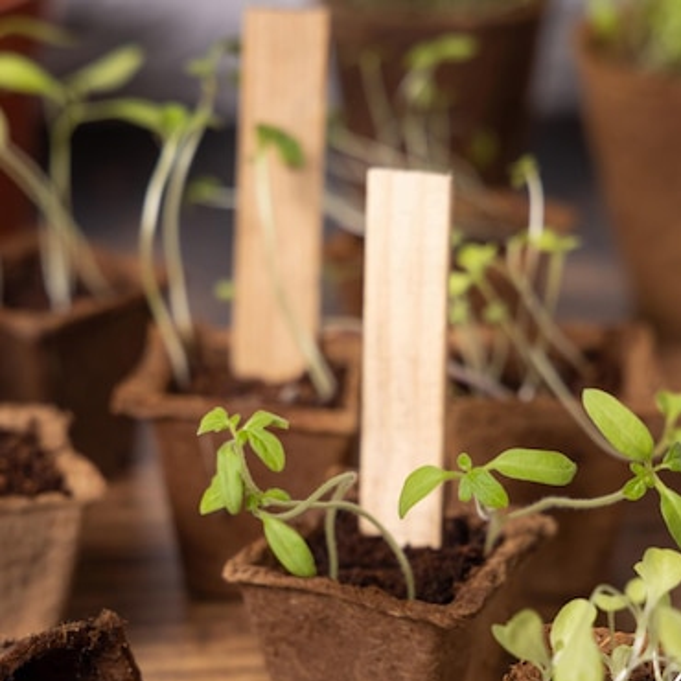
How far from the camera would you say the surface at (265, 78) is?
Roughly 68.9 centimetres.
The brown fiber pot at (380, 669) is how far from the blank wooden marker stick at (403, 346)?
Approximately 7.6 centimetres.
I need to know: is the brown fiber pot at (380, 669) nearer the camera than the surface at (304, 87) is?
Yep
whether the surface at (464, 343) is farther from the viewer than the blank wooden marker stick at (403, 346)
Yep
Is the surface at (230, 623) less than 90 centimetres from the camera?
Yep
